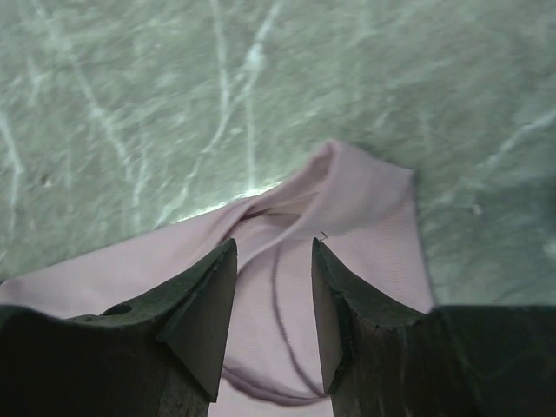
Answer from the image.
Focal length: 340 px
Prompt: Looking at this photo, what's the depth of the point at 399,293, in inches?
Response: ~9.1 inches

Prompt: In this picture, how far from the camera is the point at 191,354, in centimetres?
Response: ~8.2 centimetres

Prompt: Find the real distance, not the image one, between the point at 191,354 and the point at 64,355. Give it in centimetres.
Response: ~4.4 centimetres

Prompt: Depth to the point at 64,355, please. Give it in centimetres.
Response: ~4.1 centimetres

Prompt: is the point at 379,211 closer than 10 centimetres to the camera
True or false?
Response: False

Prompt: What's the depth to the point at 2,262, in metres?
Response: ~0.349 metres

